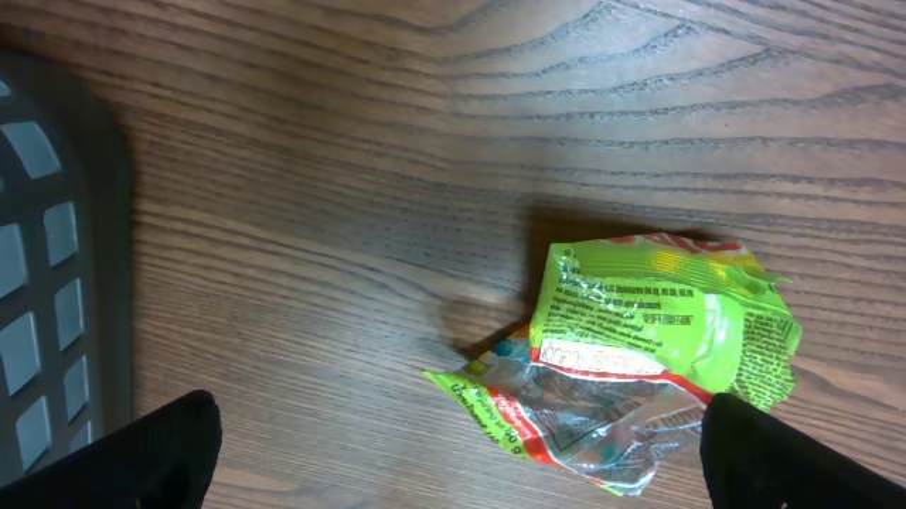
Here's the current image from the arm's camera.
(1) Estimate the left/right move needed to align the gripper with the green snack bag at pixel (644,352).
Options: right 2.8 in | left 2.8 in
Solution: right 2.8 in
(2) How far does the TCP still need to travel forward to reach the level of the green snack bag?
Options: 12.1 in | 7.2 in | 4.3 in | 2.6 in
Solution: 2.6 in
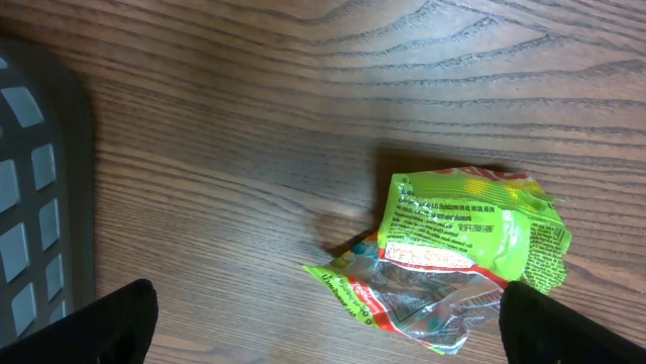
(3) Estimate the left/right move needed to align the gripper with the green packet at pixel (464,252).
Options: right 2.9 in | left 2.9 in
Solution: right 2.9 in
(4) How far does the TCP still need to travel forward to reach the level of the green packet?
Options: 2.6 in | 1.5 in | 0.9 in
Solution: 2.6 in
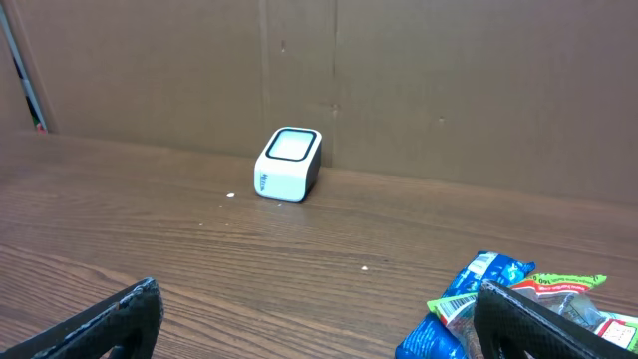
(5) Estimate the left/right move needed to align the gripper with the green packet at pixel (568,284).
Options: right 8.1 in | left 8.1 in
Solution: right 8.1 in
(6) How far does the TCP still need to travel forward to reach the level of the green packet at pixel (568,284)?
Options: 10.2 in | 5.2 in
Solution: 5.2 in
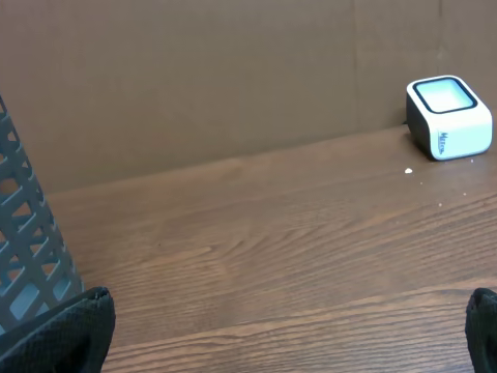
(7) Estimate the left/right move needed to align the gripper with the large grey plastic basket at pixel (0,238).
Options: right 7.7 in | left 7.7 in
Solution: left 7.7 in
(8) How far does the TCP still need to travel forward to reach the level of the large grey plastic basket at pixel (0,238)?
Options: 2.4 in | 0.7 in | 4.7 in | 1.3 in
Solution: 4.7 in
